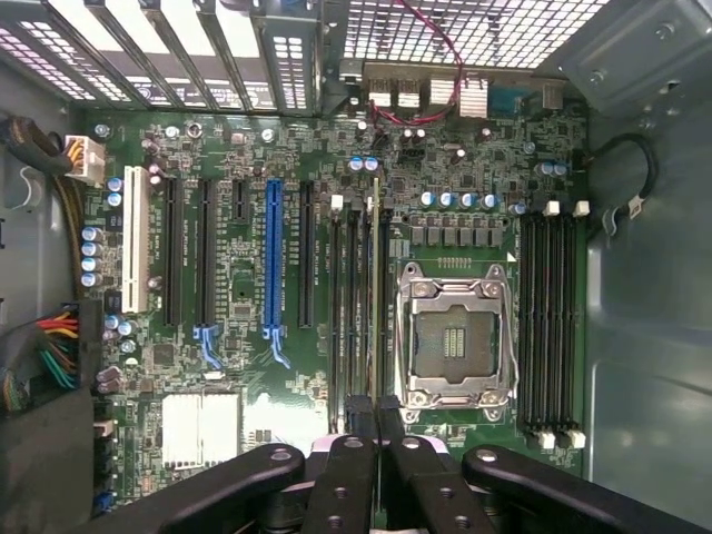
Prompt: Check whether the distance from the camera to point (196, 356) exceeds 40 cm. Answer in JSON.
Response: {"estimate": false}

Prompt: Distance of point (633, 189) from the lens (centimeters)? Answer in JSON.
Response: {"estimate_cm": 25.2}

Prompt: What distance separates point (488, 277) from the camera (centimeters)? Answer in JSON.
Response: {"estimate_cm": 28.6}

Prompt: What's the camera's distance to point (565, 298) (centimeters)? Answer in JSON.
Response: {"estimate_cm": 28.8}

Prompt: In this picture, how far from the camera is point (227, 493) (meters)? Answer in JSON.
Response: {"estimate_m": 0.084}

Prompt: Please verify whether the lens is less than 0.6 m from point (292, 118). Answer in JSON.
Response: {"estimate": true}

